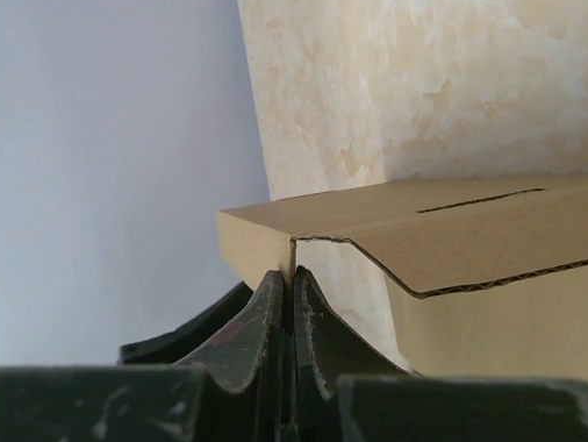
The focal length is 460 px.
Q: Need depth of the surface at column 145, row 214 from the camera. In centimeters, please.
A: 73.2 centimeters
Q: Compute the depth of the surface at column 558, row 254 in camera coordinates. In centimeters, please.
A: 11.4 centimeters
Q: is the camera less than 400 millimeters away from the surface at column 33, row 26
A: no
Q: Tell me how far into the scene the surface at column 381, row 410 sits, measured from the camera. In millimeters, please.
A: 32 millimeters
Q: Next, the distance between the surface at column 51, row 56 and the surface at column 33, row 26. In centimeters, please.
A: 4.2 centimeters
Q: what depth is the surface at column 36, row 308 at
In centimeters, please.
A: 71.9 centimeters
